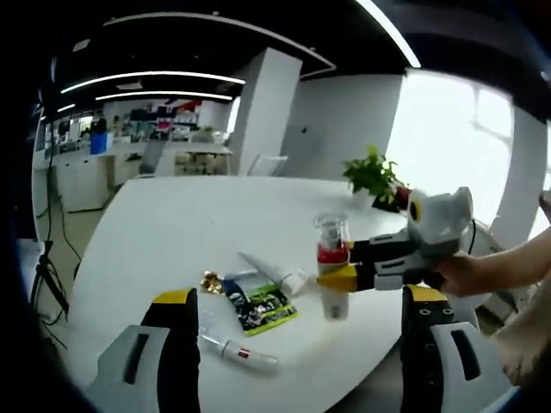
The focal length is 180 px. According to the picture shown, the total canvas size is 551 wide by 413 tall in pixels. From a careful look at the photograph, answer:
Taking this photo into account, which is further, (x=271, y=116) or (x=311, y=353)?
(x=271, y=116)

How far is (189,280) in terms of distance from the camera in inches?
12.80

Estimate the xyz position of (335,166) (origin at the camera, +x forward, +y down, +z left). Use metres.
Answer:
(2.811, -0.725, -0.660)

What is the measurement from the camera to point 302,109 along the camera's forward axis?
318.0 cm

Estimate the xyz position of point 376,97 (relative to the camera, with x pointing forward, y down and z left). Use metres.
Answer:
(2.125, -1.702, -1.230)

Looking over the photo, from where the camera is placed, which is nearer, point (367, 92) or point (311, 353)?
point (311, 353)

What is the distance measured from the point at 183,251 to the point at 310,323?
0.346 metres

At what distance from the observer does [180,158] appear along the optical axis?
354.5cm

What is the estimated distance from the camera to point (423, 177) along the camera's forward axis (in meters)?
1.855

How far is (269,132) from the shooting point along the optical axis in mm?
2700

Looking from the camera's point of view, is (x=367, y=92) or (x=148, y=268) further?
(x=367, y=92)

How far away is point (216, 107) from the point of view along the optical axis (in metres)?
5.007

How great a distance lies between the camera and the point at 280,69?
2188 mm

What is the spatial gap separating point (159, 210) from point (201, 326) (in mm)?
490

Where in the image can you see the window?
[448,138]

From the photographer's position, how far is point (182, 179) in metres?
0.875

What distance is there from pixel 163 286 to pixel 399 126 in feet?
8.989

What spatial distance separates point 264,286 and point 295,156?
3.291m
